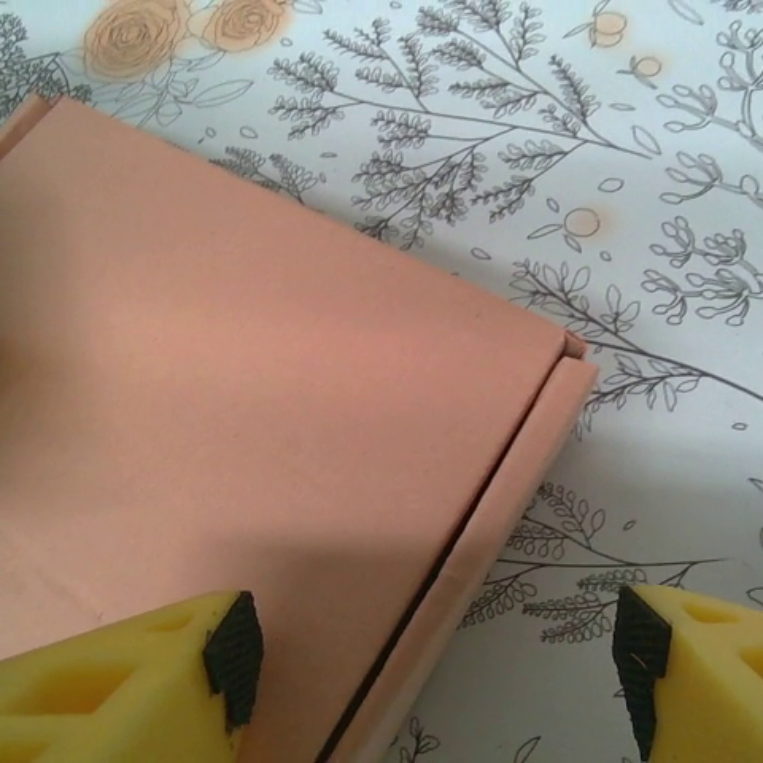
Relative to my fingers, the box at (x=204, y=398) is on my left.
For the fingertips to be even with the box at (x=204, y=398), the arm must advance 3 centimeters.
